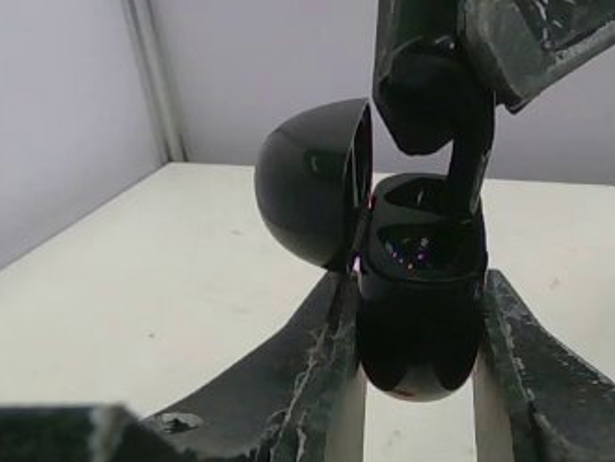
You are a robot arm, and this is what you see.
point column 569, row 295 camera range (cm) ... 56.3
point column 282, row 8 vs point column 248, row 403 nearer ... point column 248, row 403
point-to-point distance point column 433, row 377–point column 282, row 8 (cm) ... 79.0
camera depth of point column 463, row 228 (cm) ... 11.4
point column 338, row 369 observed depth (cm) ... 9.8
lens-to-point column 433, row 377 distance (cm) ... 11.7
